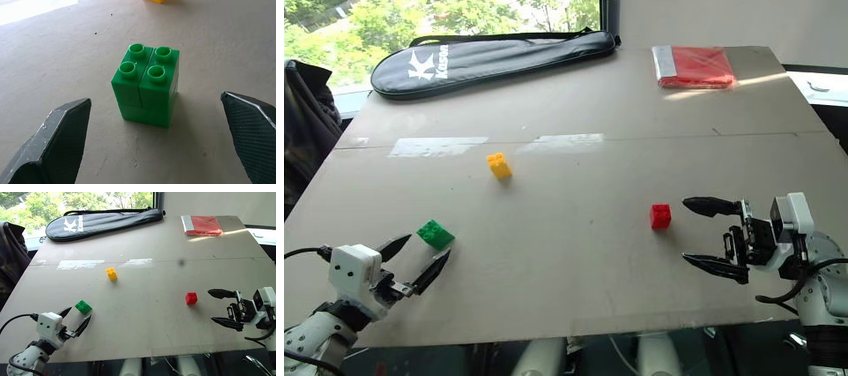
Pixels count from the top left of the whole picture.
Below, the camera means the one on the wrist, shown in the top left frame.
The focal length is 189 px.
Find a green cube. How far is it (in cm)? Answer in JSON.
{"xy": [146, 84], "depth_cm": 10.1}
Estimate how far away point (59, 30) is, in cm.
22.2
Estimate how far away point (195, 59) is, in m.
0.163
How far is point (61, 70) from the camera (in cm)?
17.7
